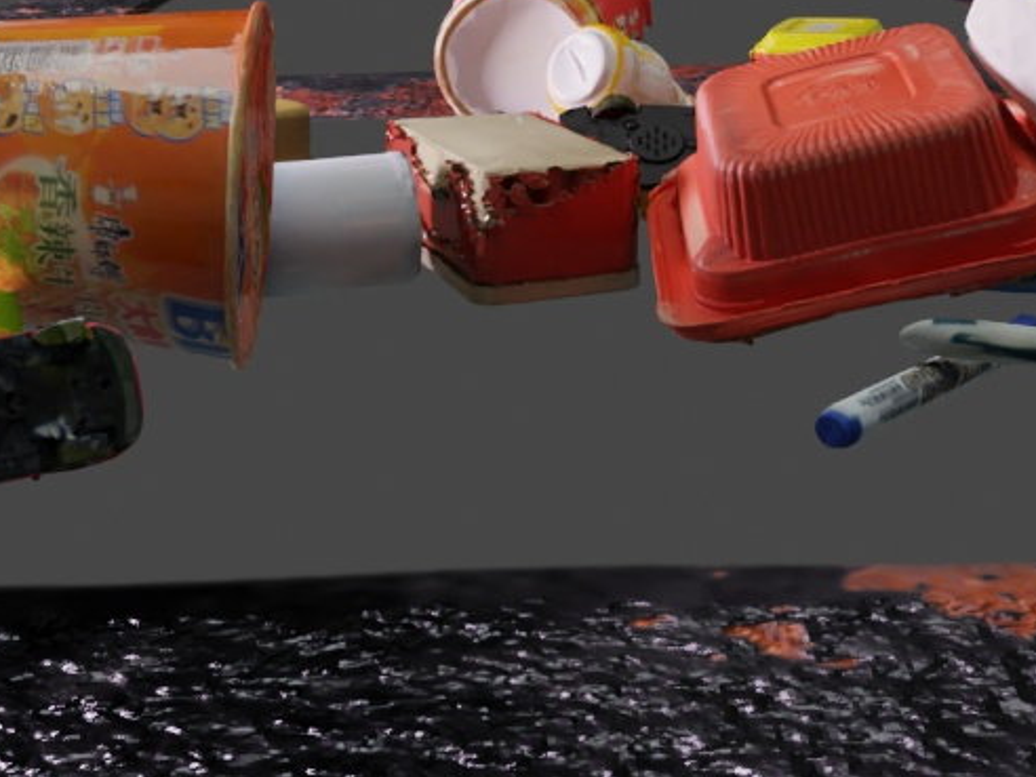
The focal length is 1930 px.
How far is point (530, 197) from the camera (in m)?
0.904
